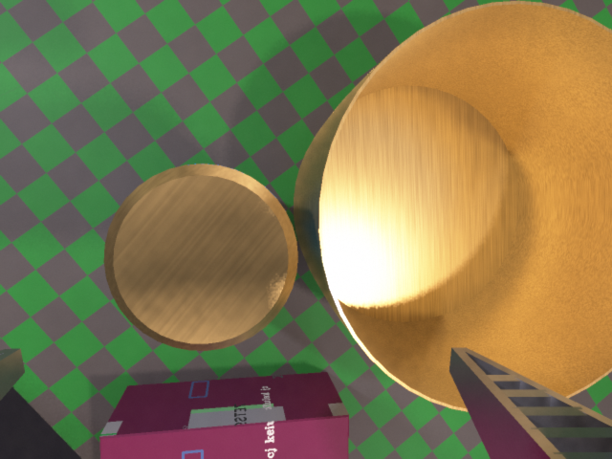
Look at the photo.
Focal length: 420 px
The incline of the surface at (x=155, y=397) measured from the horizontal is 90°.
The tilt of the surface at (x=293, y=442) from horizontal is 0°.
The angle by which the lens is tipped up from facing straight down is 11°.
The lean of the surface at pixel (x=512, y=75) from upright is 3°.
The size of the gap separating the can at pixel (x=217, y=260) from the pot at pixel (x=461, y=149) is 0.01 m.
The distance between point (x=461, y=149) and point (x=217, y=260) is 0.20 m.
